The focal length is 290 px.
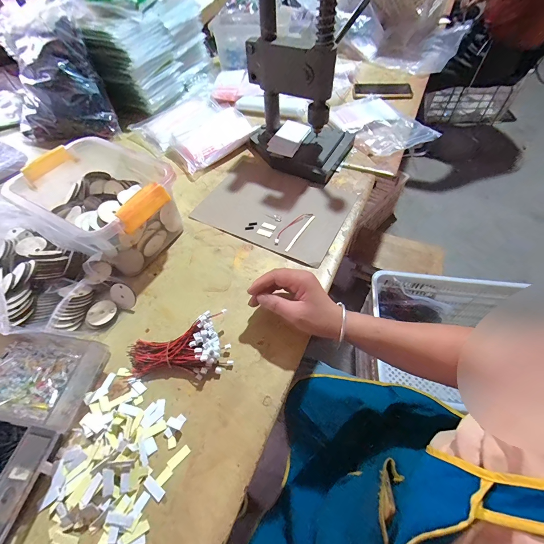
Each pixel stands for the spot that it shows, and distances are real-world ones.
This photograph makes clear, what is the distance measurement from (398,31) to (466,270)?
122.2 cm

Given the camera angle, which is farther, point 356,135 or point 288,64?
point 356,135

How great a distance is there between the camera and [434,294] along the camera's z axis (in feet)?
3.445

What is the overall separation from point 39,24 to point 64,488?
1032 millimetres

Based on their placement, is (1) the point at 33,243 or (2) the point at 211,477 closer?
(2) the point at 211,477

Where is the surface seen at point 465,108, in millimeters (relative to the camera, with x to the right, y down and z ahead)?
(1420, -1199, 2101)

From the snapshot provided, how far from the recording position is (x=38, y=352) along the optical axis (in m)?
0.417

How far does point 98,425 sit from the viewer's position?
0.344 m

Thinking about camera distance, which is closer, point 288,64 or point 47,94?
point 288,64

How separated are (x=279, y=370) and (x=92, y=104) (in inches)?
31.28

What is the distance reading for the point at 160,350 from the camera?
15.62 inches

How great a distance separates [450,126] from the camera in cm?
227.0

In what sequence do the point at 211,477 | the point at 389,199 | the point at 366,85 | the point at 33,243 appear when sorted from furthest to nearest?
the point at 389,199 → the point at 366,85 → the point at 33,243 → the point at 211,477

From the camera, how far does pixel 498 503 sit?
212 millimetres

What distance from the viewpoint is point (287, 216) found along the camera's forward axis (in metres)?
0.562

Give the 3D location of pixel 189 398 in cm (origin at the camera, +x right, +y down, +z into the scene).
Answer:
(-11.0, 16.9, 38.1)

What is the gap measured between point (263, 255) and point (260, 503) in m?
0.858

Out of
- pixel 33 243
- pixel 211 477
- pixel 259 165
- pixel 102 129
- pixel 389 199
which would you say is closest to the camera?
pixel 211 477

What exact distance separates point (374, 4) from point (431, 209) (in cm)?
96.4

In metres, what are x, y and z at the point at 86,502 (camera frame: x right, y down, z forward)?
(-0.193, 0.239, 0.297)

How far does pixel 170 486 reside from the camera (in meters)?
0.327

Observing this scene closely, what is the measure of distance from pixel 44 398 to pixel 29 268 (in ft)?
0.633

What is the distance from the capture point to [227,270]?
497 millimetres
